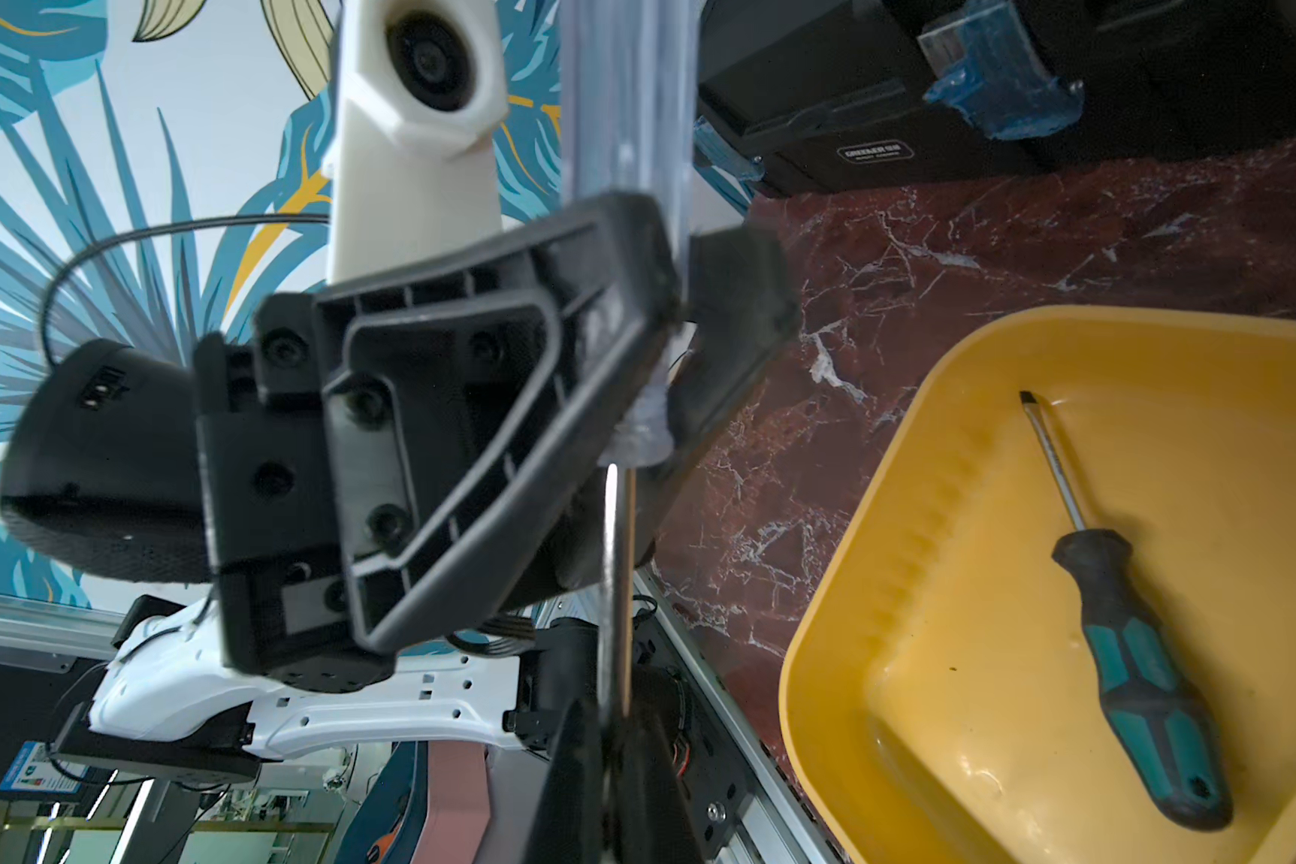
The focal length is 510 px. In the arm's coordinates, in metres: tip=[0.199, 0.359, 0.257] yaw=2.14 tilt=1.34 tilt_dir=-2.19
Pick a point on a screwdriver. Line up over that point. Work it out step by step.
Screwdriver: pixel (1152, 705)
Going straight down, the gripper lands at: (1144, 812)
Gap right in the picture ≈ 0.026 m
Gap up in the picture ≈ 0.027 m
Picture right, in the arm's axes = (cos(yaw), sin(yaw)) = (cos(2.14), sin(2.14)) = (-0.539, 0.842)
Picture up, in the arm's axes = (-sin(yaw), cos(yaw)) = (-0.842, -0.539)
Move = gap right * picture right + gap up * picture up = 0.026 * (-0.539, 0.842) + 0.027 * (-0.842, -0.539) = (-0.037, 0.007) m
Target = tip + move = (0.199, 0.359) + (-0.037, 0.007) = (0.162, 0.366) m
Length of the move = sqrt((-0.037)^2 + 0.007^2) = 0.038 m
Already lined up (within 0.02 m)? 0.038 >= 0.02, so no
